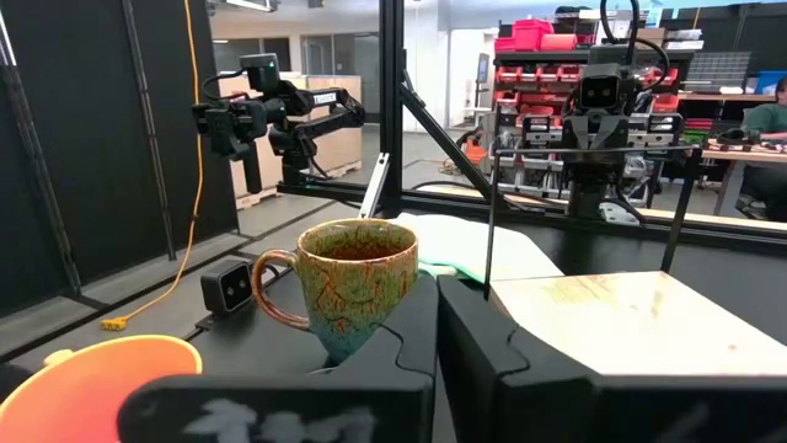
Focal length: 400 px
If the handle seen at x=277, y=313 were moved to exactly where the orange mug seen at x=62, y=407 is, would it look smaller in the photo?
no
Which side of the handle seen at x=277, y=313, right or left in the camera view, faces away from the orange mug seen at x=62, y=407?
right
Sweeping upward from the bottom border of the picture, would the orange mug seen at x=62, y=407 be reached before the handle seen at x=277, y=313?
yes
Compared with the handle seen at x=277, y=313, does the orange mug seen at x=62, y=407 need the focus ring turned more toward infinity?
no
If you stood in front of the camera looking at it, would the orange mug seen at x=62, y=407 be on your left?
no
In a top-to-bottom list of what's in the photo, would the orange mug seen at x=62, y=407 be placed ahead of the handle seen at x=277, y=313?
no
